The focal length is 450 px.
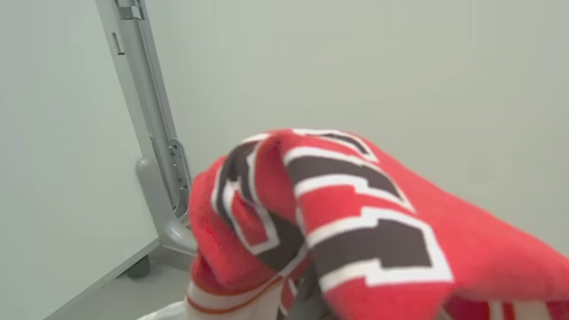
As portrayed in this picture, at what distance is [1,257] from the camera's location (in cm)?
67.3

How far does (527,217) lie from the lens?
63.4 cm

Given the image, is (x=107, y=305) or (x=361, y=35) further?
(x=107, y=305)

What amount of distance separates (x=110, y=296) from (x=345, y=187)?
0.942 m

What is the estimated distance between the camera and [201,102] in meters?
0.896

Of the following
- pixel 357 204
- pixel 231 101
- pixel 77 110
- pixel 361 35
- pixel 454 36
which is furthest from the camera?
pixel 231 101

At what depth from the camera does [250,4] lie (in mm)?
747

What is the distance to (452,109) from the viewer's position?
0.636 metres

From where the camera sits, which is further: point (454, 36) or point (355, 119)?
point (355, 119)

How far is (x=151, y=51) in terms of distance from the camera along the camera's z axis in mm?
884

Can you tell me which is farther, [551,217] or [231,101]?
[231,101]

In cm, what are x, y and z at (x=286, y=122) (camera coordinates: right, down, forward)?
(0.5, -6.3, 79.4)

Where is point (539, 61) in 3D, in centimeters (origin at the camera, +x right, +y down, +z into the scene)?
(33.1, -13.0, 55.1)

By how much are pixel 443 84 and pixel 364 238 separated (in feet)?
2.018

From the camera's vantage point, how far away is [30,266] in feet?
2.325

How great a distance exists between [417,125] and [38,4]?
567mm

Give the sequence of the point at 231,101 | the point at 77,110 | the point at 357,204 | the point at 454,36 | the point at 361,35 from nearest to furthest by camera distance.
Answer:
the point at 357,204 → the point at 454,36 → the point at 361,35 → the point at 77,110 → the point at 231,101

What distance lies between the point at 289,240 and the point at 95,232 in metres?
0.776

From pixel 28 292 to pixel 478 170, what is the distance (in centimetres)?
71.4

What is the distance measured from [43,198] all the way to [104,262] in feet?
0.557

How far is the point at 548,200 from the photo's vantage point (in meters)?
0.608

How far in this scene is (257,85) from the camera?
31.83 inches

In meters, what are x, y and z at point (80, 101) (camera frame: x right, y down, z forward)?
(-0.314, -0.088, 0.743)
